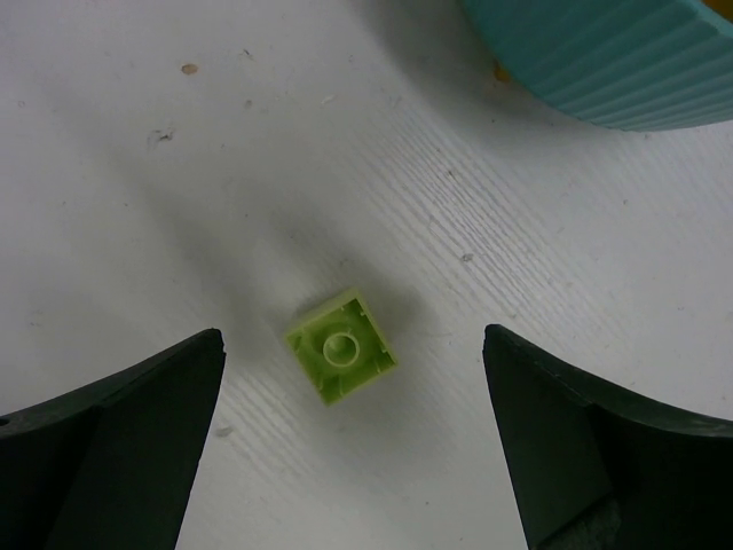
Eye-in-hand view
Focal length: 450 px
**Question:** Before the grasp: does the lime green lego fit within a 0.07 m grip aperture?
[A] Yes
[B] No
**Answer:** [A] Yes

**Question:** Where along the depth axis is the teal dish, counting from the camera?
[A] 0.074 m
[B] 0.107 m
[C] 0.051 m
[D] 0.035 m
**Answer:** [B] 0.107 m

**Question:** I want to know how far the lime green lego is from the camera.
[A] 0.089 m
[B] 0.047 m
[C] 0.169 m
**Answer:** [C] 0.169 m

